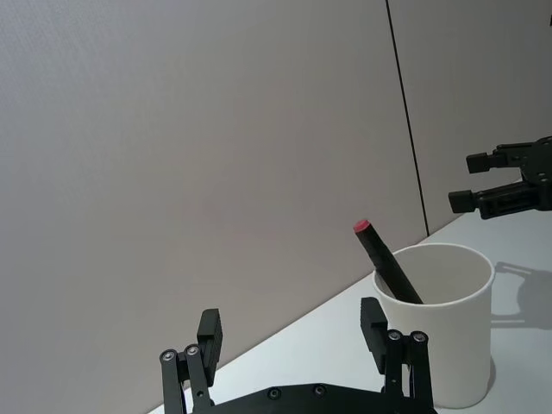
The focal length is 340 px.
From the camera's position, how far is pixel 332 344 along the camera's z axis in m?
0.387

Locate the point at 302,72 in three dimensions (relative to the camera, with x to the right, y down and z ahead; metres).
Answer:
(0.029, -0.151, 0.394)

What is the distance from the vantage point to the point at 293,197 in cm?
41.4

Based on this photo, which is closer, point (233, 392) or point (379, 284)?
point (379, 284)

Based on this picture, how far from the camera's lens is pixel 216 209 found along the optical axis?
1.218ft

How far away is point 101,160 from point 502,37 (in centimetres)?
63.6

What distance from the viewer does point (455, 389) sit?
0.264 meters

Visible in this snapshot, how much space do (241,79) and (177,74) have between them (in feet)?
0.223

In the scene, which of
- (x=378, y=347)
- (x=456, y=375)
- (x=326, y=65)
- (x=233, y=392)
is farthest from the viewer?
(x=326, y=65)

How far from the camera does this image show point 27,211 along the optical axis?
291 mm

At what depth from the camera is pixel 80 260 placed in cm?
31.6

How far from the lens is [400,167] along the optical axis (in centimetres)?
48.8

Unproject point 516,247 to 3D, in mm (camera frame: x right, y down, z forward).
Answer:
(320, 61, 452)

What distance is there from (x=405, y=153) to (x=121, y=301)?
0.410 meters

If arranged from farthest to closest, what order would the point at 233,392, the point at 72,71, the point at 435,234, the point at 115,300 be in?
the point at 435,234
the point at 233,392
the point at 115,300
the point at 72,71

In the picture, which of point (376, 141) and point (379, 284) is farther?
point (376, 141)

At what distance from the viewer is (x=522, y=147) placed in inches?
12.22

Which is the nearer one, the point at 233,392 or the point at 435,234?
the point at 233,392

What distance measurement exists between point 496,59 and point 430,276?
45.9 centimetres

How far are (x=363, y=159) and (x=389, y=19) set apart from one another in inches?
7.32

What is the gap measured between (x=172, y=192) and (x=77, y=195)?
0.086 m

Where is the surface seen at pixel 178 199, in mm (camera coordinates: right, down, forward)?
(-102, -2, 350)

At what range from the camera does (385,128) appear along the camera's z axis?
1.522 feet
